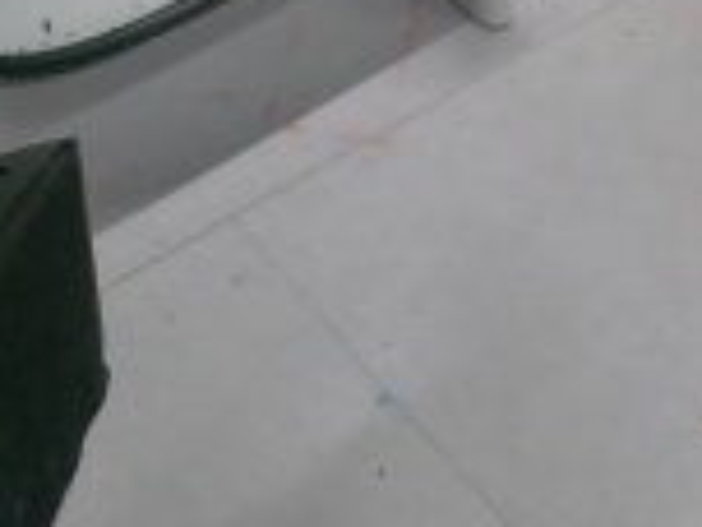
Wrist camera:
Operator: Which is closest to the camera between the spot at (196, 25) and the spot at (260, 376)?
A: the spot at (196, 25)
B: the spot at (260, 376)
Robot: B
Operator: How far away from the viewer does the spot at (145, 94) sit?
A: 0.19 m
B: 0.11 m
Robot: A
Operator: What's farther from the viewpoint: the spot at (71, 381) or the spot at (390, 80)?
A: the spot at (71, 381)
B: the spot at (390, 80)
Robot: B
